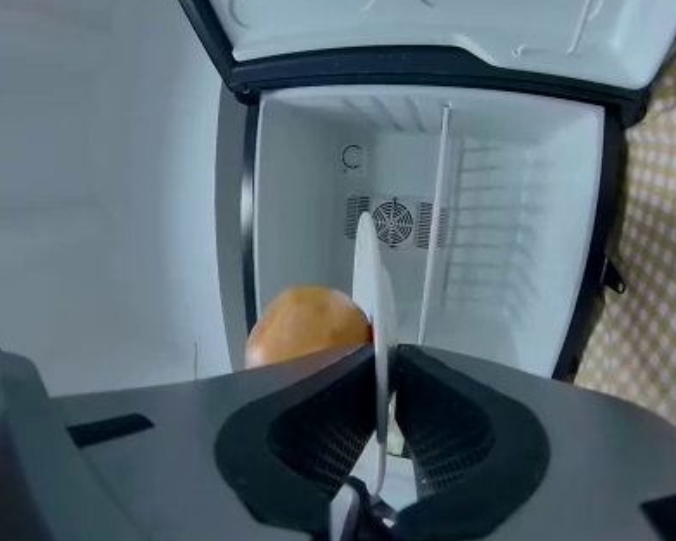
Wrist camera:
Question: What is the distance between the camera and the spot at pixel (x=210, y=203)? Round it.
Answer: 142 centimeters.

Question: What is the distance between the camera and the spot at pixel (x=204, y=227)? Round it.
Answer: 149 centimeters.

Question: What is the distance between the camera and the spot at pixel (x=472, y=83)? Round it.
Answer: 19 centimeters.

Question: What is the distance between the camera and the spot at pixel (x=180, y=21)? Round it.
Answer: 118 centimeters.

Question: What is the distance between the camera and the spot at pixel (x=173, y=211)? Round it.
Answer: 159 centimeters.

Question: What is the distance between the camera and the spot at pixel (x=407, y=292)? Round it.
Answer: 52 centimeters.

